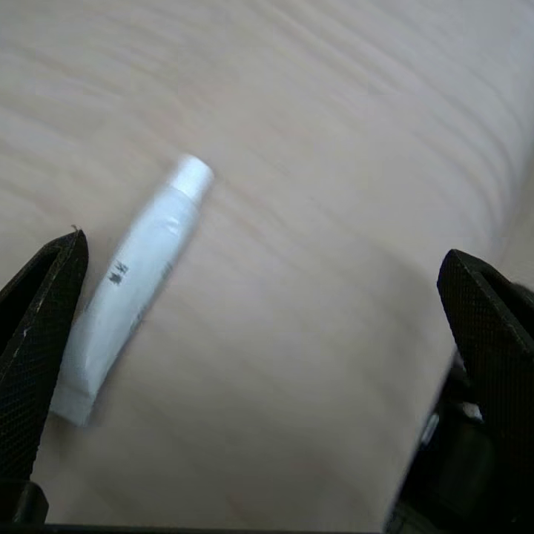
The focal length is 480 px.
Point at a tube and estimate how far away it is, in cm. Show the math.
Position in the image: (136, 281)
Endpoints: (56, 414), (199, 159)
Apparent span = sqrt((199 - 56)^2 + (414 - 159)^2) = 292 px
Physical span: about 7.7 cm
Distance = focal length * physical span / apparent span = 480 * 7.7 / 292 = 12.7 cm
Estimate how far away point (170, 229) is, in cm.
12.8
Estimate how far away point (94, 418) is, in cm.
11.5
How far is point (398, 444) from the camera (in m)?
0.131
